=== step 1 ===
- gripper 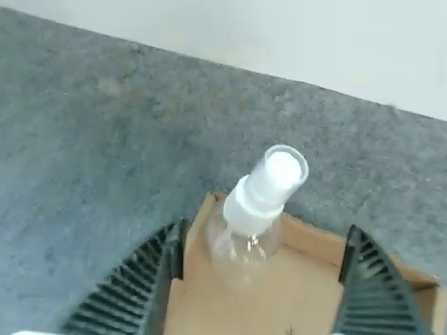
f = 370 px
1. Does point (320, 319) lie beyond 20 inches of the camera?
No.
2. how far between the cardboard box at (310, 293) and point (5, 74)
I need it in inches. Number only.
12.7
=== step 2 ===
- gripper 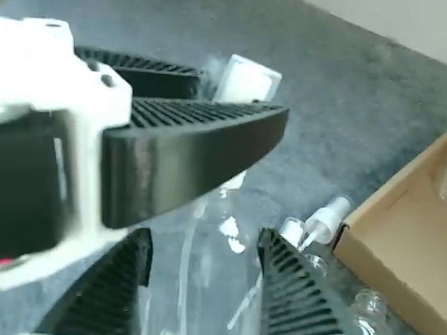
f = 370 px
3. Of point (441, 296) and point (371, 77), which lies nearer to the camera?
point (441, 296)
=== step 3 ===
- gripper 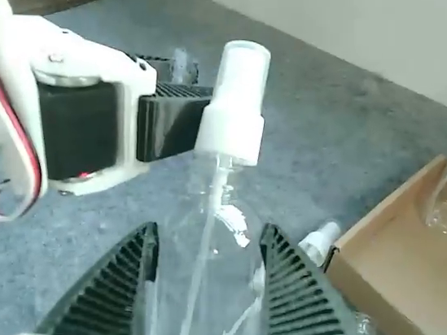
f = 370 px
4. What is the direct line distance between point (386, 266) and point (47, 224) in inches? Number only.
11.0
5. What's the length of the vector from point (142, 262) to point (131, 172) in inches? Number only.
1.7
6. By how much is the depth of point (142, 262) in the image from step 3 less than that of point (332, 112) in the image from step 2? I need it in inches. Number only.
11.6
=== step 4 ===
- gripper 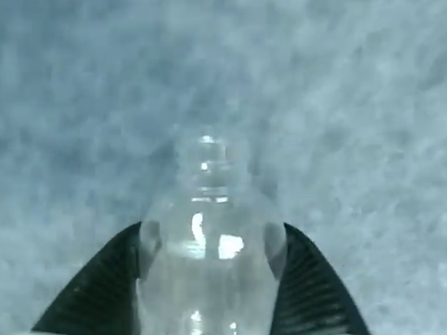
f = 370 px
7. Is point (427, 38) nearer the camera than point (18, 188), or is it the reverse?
point (427, 38)
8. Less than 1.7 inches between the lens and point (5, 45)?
No.
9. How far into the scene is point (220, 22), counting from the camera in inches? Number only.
3.8
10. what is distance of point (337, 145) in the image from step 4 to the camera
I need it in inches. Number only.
4.4
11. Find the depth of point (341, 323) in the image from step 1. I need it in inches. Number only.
3.3
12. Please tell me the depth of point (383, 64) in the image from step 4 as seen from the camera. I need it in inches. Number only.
4.0
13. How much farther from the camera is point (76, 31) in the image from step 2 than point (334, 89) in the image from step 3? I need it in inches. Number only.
2.7
